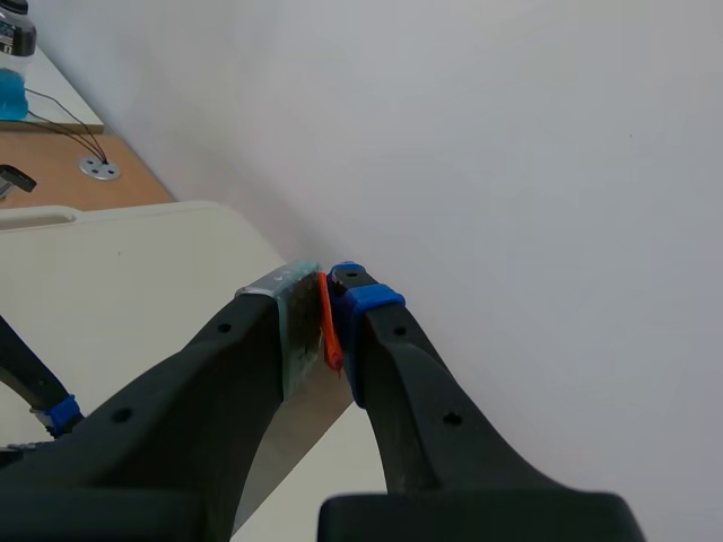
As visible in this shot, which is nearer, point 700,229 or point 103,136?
point 700,229

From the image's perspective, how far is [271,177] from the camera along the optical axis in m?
0.799

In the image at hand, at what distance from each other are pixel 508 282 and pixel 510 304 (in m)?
0.032

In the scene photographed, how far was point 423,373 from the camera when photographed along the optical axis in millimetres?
76

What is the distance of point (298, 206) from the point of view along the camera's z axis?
782 millimetres

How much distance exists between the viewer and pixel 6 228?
0.454 m

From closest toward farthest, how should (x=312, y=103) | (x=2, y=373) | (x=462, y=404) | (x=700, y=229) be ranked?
1. (x=462, y=404)
2. (x=2, y=373)
3. (x=700, y=229)
4. (x=312, y=103)

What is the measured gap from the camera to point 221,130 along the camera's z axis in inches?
32.79

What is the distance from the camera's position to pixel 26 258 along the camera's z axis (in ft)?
1.417

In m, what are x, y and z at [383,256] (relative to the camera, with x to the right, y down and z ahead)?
(0.024, -0.018, 0.716)

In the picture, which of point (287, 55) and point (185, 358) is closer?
point (185, 358)

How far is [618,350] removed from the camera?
570 mm

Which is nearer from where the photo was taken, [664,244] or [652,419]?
[664,244]

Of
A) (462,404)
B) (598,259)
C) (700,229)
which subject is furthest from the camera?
(598,259)

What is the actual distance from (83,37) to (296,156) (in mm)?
657

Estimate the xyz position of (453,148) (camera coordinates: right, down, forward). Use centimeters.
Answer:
(11.8, -16.7, 61.5)

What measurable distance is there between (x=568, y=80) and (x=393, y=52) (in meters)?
0.243

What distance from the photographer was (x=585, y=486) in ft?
2.088

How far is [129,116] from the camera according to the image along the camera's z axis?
0.965 metres

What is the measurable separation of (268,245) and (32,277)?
293 mm

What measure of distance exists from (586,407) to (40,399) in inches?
24.85

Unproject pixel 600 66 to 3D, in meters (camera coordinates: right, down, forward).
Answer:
(0.268, -0.234, 0.504)

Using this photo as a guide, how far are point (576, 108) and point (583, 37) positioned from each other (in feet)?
0.257
